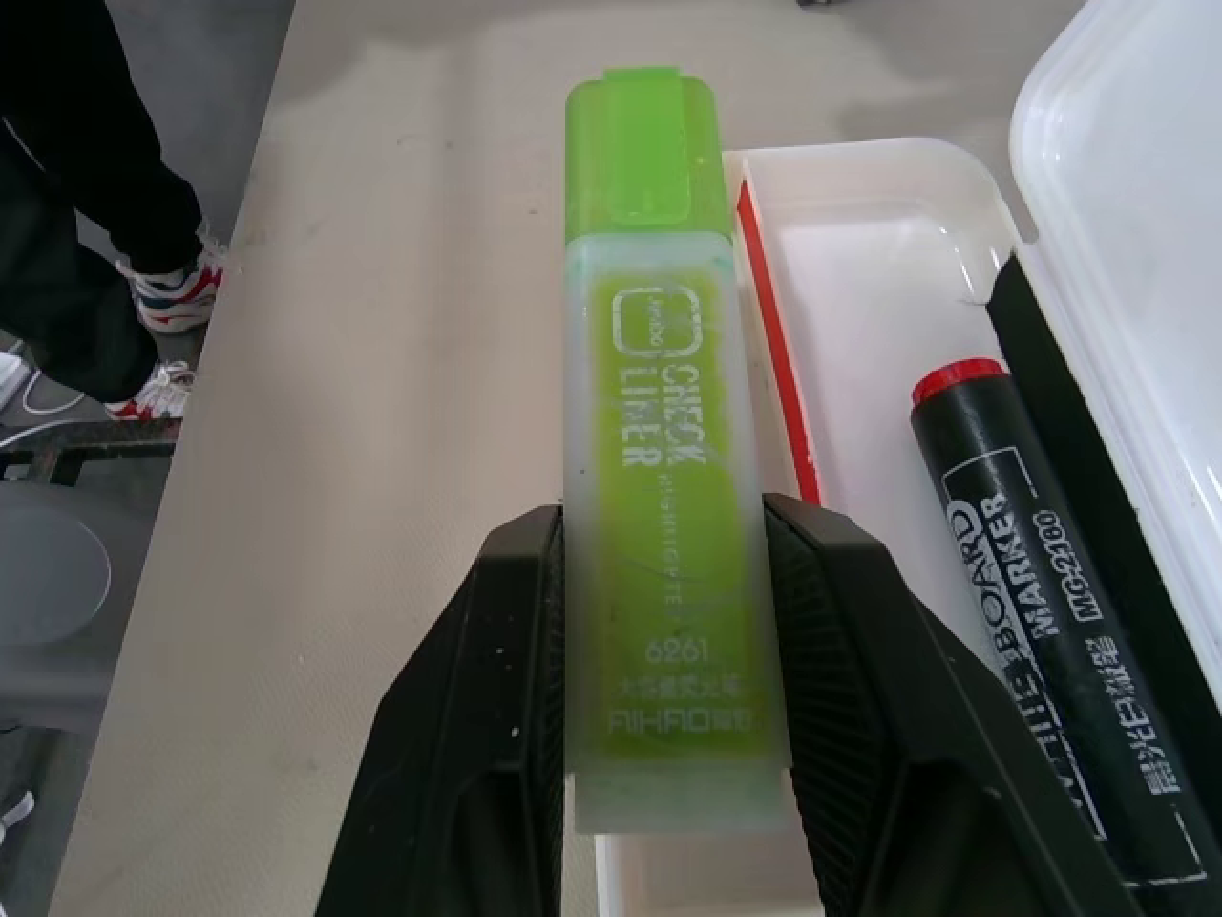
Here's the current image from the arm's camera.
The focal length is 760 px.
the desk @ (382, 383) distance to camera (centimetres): 16.7
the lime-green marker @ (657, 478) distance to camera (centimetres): 8.9
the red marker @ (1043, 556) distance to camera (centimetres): 11.8
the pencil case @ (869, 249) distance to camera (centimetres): 16.5
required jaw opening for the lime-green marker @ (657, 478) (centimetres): 2.3
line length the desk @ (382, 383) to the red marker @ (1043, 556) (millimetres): 132
